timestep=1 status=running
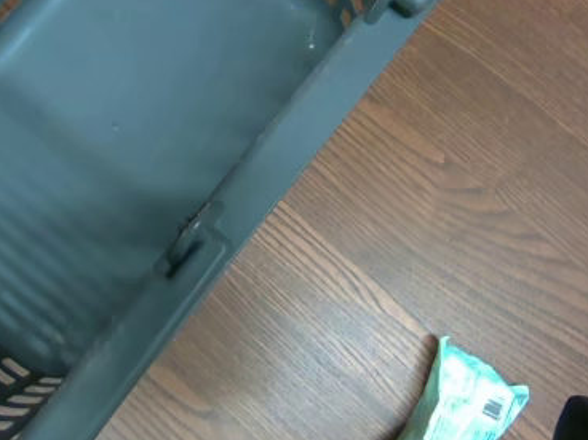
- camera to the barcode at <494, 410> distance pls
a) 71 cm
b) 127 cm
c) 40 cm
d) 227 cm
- c)
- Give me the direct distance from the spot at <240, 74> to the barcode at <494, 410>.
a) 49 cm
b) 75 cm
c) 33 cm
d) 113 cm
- c)
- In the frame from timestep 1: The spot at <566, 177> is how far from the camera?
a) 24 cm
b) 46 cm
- b)
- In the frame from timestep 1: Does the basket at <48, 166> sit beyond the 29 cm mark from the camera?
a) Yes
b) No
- a)
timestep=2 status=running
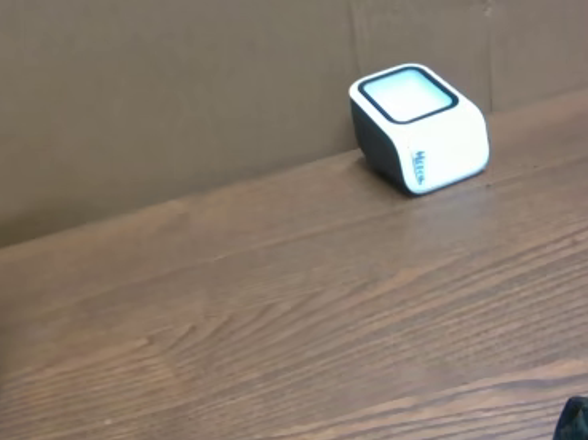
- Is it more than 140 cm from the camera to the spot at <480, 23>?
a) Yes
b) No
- b)
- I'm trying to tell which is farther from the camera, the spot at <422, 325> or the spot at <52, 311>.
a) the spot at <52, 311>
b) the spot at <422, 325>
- a)
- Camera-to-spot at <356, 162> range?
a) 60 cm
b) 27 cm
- a)
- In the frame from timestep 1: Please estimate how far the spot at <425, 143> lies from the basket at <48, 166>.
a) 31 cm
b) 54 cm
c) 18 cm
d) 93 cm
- a)
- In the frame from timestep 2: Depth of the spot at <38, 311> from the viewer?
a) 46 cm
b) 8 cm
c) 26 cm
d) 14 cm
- a)
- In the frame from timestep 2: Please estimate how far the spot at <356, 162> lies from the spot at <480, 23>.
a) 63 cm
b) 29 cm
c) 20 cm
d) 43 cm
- c)
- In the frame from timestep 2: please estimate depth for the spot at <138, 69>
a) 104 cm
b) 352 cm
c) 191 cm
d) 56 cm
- d)
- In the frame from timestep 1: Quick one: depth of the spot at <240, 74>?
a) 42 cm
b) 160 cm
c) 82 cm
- a)
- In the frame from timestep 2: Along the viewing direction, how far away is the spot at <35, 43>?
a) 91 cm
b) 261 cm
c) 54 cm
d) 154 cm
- c)
